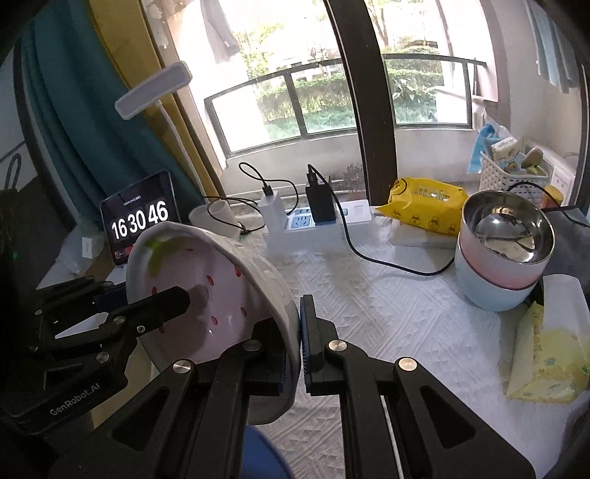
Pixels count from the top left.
d(the surface at column 474, row 213, the strawberry bowl near column 207, row 295) ... 0.27 meters
spatial distance the surface at column 364, row 315 to the surface at column 179, row 276 ... 0.20 meters
camera-nearest of the surface at column 364, row 315 and the surface at column 179, row 276 ... the surface at column 179, row 276
the surface at column 409, row 67 camera range ... 1.21 meters
the surface at column 110, row 186 depth value ... 0.47 meters
the surface at column 474, row 213/the strawberry bowl near column 207, row 295 farther from lens ... the surface at column 474, row 213
nearer item, the surface at column 133, row 83 vs the surface at column 207, row 78 ... the surface at column 133, row 83
